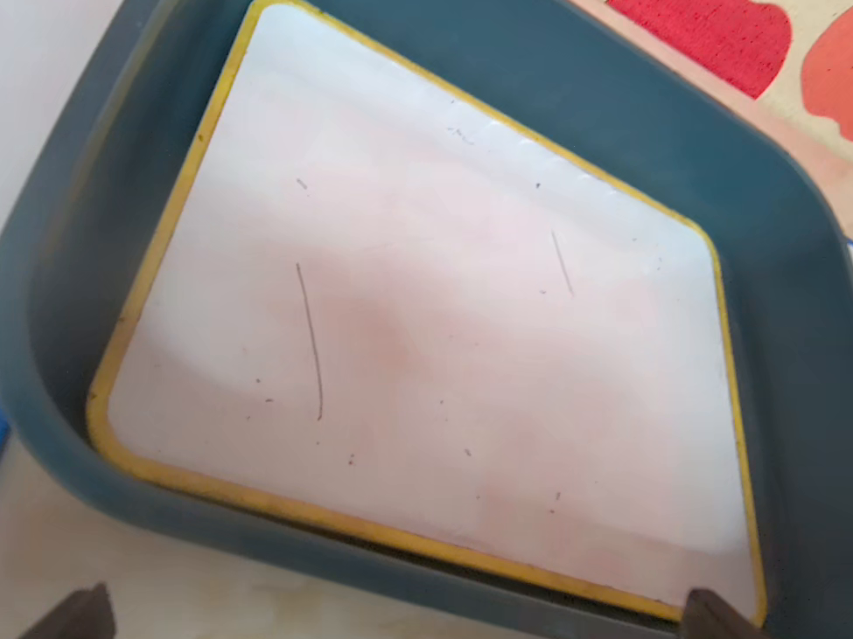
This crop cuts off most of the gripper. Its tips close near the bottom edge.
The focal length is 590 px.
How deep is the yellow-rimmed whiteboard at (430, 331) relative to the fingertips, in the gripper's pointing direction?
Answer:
about 0.143 m
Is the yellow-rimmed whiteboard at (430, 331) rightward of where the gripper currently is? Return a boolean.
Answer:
true
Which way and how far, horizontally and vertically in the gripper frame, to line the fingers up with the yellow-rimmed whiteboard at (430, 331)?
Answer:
0.014 m to the right / 0.037 m down
